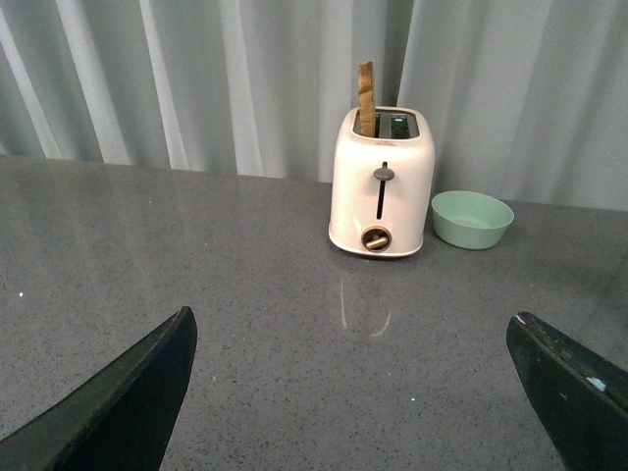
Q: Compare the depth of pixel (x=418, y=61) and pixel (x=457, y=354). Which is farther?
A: pixel (x=418, y=61)
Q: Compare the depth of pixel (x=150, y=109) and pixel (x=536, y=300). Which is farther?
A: pixel (x=150, y=109)
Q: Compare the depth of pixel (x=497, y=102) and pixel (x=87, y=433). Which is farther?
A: pixel (x=497, y=102)
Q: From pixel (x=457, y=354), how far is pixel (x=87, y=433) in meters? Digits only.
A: 0.402
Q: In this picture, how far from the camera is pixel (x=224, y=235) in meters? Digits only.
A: 0.608
